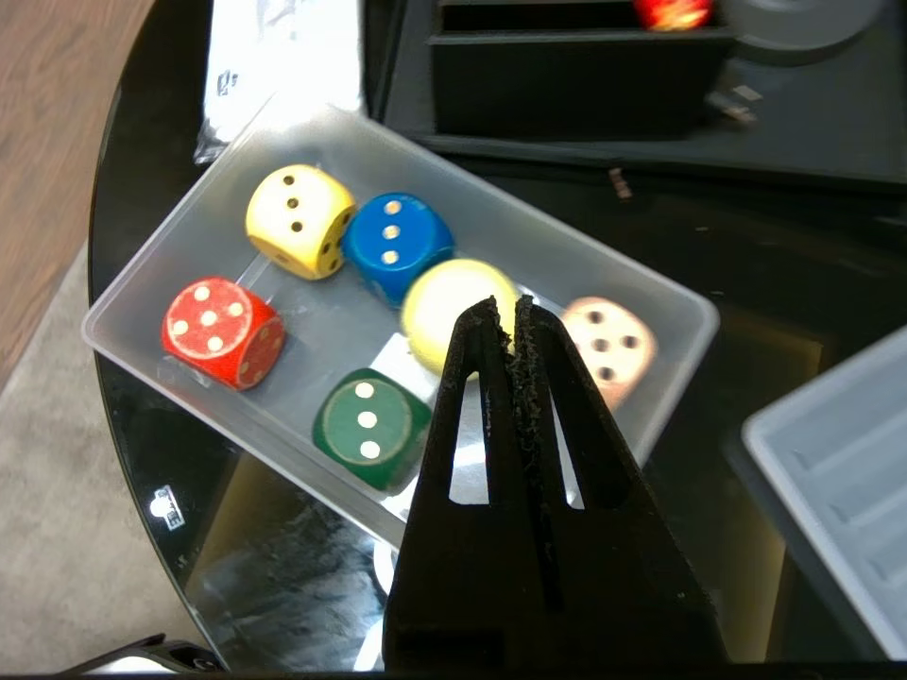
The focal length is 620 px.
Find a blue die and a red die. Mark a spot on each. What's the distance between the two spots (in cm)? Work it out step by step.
Blue die: at (397, 237), depth: about 33.9 cm
Red die: at (221, 333), depth: about 32.5 cm
Offset across the image: about 10.6 cm
Depth offset = 33.9 - 32.5 = 1.4 cm
Straight-line distance = sqrt(offset across the image^2 + depth offset^2) = sqrt(10.6^2 + 1.4^2) = 10.7 cm
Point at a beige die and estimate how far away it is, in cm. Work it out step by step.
Pixel: (611, 336)
Opposite edges: (590, 296), (636, 383)
Apparent span = sqrt((636 - 590)^2 + (383 - 296)^2) = 98 px
True span: about 5.1 cm
Depth = focal length * true span / apparent span = 620 * 5.1 / 98 = 32.3 cm
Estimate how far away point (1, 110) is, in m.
0.962
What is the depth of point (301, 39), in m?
0.401
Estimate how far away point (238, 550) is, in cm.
33.9
